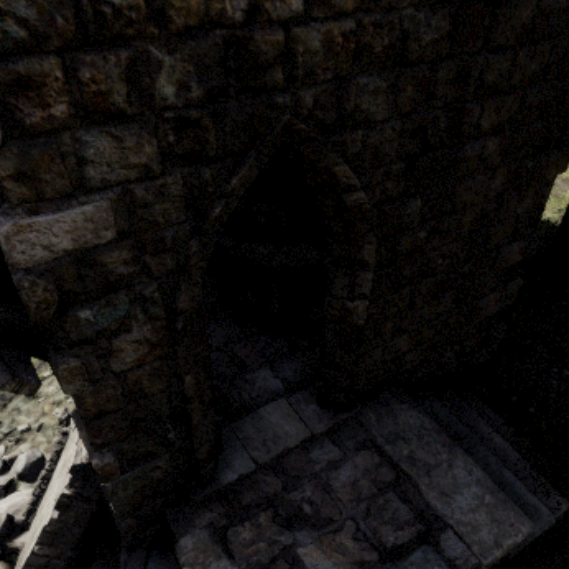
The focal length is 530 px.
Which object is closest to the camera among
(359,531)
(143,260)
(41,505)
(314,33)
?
(314,33)

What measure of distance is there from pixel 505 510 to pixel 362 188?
13.3 feet

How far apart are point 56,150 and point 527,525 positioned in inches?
233

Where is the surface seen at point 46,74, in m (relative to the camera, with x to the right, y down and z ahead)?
(-1.27, -1.12, 2.90)

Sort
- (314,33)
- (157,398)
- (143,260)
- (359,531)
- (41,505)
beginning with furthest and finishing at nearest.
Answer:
(41,505)
(359,531)
(157,398)
(143,260)
(314,33)

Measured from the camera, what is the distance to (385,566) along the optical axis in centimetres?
541

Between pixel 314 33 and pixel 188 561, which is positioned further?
pixel 188 561

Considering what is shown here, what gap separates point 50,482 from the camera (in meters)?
6.72

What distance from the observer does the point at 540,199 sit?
21.4 ft

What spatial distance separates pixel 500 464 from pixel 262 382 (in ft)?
10.9

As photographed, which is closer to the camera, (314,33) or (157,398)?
(314,33)

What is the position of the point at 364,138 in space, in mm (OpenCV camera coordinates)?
(668, -1197, 4379)

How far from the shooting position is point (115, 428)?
4.71 m

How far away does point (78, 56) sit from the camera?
2.93m

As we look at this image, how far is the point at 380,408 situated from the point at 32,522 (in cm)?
465

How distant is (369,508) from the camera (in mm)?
5895

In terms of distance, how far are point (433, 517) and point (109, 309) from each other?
4.28 meters

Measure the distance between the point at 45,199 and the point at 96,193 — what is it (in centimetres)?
30

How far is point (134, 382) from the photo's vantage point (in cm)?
451

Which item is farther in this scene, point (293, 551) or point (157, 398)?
point (293, 551)

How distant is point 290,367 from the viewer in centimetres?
754

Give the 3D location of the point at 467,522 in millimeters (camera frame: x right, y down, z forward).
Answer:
(2054, 2664, 5747)

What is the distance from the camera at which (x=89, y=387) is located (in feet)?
14.0
